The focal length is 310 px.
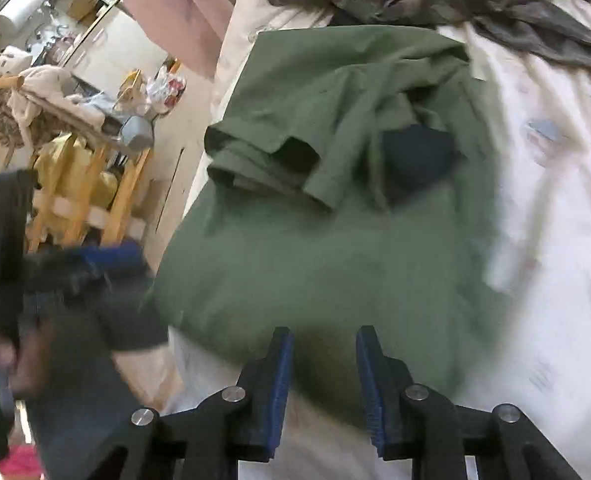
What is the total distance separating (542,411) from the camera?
127 mm

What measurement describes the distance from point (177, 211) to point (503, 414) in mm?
1358

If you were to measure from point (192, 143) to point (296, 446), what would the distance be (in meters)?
1.431

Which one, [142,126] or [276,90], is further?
[142,126]

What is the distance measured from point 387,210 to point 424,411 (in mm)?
161

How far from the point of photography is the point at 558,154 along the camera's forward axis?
7.46 inches

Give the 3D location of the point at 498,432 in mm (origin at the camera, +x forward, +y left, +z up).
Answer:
(53, -51, -49)

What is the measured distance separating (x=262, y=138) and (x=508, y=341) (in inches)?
10.31

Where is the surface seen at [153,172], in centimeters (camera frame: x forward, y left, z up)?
(151.4, 77.3, 37.1)

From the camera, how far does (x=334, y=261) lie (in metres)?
0.205

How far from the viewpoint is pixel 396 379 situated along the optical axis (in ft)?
0.274

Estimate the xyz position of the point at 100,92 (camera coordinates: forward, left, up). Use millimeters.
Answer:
(1624, 1373, 1035)

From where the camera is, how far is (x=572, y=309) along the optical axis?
14.8cm

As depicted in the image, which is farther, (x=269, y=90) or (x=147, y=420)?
(x=269, y=90)

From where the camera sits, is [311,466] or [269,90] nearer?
[311,466]

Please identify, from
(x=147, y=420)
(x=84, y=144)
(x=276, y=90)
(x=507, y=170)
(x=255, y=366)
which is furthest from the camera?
(x=84, y=144)

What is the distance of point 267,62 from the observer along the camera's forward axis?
0.992ft

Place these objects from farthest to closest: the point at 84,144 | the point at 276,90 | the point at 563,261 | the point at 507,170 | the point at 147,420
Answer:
the point at 84,144
the point at 276,90
the point at 507,170
the point at 563,261
the point at 147,420

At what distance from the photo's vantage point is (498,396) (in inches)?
6.19

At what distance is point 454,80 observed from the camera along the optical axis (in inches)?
9.24

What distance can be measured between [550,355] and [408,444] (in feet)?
0.571

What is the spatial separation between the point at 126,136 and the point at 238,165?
5.632 ft

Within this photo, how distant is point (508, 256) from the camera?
0.647 feet
